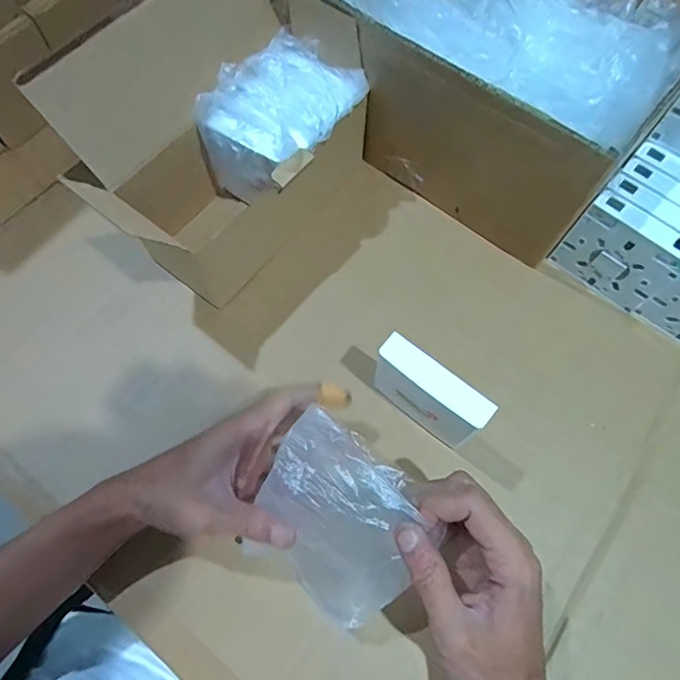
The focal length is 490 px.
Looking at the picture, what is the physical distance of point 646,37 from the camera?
46.9 cm

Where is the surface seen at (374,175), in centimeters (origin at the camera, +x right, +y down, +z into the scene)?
(3.6, -17.5, 52.0)

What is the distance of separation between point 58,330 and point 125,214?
12.7 centimetres

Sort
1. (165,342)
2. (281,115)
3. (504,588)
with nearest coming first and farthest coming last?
(504,588) → (281,115) → (165,342)

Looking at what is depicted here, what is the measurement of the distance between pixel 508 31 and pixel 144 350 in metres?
0.46

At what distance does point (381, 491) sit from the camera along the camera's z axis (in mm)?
293

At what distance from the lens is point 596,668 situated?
0.35 metres

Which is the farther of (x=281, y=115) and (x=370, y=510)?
(x=281, y=115)

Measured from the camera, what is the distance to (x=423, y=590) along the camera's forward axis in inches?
10.61

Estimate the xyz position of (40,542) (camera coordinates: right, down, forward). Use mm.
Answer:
(-192, 129, 312)

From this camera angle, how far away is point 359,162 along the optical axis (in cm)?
52.0

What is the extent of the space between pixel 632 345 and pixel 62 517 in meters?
0.47

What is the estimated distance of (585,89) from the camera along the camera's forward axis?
48.3cm

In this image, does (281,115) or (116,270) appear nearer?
(281,115)

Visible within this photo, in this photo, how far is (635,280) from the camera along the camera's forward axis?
1.376 feet

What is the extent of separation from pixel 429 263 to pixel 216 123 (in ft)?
0.73

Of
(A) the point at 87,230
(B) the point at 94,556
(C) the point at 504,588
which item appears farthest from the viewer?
(A) the point at 87,230

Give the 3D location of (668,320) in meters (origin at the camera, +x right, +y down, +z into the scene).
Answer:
(0.285, -0.017, 0.433)

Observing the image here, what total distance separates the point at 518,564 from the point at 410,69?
35.3 centimetres

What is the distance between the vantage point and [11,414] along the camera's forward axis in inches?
16.03

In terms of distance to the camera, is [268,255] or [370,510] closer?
[370,510]

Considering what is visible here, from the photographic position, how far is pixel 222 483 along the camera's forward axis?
0.31 m

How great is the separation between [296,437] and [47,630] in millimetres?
302
